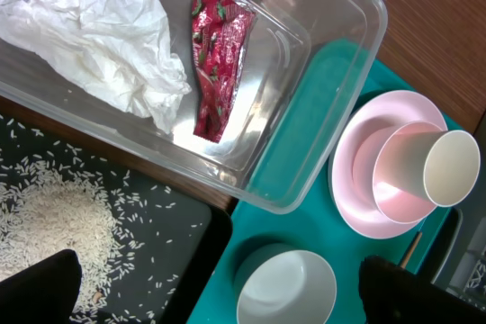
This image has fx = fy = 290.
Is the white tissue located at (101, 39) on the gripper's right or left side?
Left, that's it.
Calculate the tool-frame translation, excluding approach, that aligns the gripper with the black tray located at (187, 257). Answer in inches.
Aligning the claw with the black tray located at (187, 257) in the tool frame takes 1.5in left and 6.5in down.
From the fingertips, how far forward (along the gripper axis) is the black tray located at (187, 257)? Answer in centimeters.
Looks like 17.3cm.
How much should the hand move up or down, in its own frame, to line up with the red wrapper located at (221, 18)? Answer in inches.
In gripper coordinates, the vertical correction needed to align with the red wrapper located at (221, 18) is 2.9in up.
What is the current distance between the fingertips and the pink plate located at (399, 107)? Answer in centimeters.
It's 35.9cm.
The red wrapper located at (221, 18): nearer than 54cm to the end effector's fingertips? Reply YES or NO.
YES
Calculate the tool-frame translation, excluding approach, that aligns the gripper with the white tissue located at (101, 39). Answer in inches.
It's 3.8in left and 2.3in up in the gripper's frame.
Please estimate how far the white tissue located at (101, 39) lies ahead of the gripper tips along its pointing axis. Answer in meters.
0.182m.
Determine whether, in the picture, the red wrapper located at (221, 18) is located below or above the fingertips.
The red wrapper located at (221, 18) appears above the fingertips in the picture.
